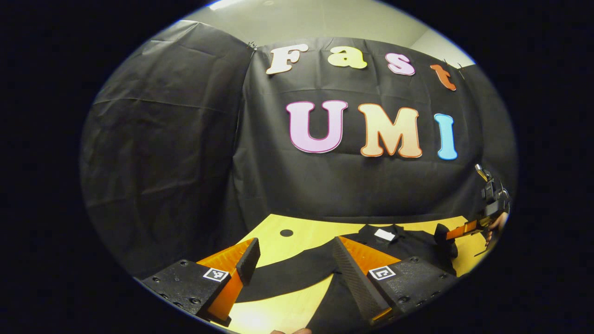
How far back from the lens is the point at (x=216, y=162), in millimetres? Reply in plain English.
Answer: The camera sees the point at (x=216, y=162) at a depth of 681 mm.
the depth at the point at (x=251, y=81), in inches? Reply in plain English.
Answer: Relative to the camera, the point at (x=251, y=81) sits at a depth of 30 in.
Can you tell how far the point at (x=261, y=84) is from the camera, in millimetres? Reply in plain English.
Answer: Relative to the camera, the point at (x=261, y=84) sits at a depth of 747 mm.
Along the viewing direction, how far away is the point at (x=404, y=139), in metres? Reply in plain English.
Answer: The point at (x=404, y=139) sits 0.55 m from the camera.
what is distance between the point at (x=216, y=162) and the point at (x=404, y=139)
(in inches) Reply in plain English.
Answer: A straight line from the point at (x=216, y=162) to the point at (x=404, y=139) would be 37 in long.
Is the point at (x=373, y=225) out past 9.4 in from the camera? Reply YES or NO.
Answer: YES
